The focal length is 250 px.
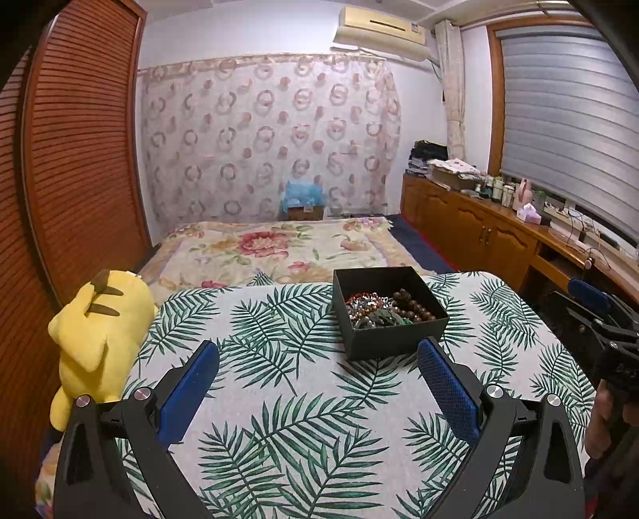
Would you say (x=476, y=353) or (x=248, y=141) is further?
(x=248, y=141)

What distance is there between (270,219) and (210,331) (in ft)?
6.366

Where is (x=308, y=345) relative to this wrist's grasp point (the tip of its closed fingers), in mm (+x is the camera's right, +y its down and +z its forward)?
(-14, 61, 176)

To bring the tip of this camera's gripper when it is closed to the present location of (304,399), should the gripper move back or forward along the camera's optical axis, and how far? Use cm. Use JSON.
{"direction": "forward", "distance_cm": 10.8}

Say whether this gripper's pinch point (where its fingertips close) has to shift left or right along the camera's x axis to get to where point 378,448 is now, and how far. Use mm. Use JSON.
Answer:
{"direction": "right", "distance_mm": 57}

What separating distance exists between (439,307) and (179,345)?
354 mm

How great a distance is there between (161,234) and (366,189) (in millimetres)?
1987

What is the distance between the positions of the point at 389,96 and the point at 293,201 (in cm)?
134.2

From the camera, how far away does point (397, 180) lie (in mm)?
2214

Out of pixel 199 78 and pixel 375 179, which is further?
pixel 375 179

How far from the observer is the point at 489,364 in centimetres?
26.4

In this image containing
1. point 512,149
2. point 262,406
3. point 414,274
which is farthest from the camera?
point 512,149

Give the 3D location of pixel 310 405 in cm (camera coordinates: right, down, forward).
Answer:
(-0.9, 14.2, 23.3)

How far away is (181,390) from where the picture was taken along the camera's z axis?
0.071 m

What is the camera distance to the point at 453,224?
160.5 cm

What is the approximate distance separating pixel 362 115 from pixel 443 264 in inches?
61.22

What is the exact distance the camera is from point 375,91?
5.643 ft

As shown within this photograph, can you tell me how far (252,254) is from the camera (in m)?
1.123

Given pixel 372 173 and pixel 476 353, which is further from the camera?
pixel 372 173

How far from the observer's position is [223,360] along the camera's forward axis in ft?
0.914

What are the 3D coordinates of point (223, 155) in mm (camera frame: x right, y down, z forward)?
(-805, -973, 1790)

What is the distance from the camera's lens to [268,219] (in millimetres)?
2153

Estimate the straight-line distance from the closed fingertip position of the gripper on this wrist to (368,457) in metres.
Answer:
0.156

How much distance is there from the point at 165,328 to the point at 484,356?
1.545 feet

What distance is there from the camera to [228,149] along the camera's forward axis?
1.773m

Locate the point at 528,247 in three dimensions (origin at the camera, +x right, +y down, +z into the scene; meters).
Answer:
(1.151, -0.134, 0.980)

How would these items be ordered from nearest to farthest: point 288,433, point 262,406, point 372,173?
point 288,433 → point 262,406 → point 372,173
